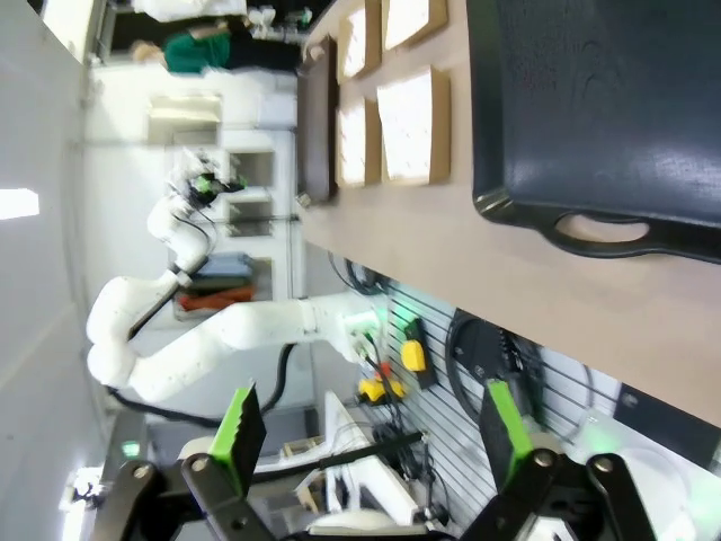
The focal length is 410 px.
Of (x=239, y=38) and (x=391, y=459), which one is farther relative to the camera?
(x=239, y=38)

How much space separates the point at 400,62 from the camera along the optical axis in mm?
539

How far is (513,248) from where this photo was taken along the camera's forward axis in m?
0.376

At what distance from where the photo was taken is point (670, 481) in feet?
1.004

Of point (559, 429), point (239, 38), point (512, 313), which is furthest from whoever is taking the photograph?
point (239, 38)

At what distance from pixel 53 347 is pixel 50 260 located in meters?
0.765

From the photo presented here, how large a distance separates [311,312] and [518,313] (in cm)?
67.1

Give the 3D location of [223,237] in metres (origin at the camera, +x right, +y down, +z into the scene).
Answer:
(-1.546, -0.468, 4.256)

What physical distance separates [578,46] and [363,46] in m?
0.437

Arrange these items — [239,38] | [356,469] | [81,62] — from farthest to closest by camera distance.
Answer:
[81,62], [239,38], [356,469]

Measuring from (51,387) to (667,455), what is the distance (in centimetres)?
378.0

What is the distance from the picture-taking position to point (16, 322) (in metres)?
2.142

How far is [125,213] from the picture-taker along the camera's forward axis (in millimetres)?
3773

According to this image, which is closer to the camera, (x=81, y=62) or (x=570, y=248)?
(x=570, y=248)

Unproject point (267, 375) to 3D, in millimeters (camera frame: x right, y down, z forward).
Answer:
(-1141, 1112, 4579)

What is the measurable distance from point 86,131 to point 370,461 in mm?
4401

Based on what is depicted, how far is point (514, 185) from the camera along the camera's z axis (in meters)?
0.356

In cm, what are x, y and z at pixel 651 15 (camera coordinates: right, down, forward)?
(20.1, -18.6, 19.1)

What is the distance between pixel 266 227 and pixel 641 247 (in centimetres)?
437.5

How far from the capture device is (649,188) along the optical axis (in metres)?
0.230

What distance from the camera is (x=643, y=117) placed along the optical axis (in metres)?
0.223

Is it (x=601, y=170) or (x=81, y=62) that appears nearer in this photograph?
(x=601, y=170)

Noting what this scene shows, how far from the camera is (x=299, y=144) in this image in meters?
1.070
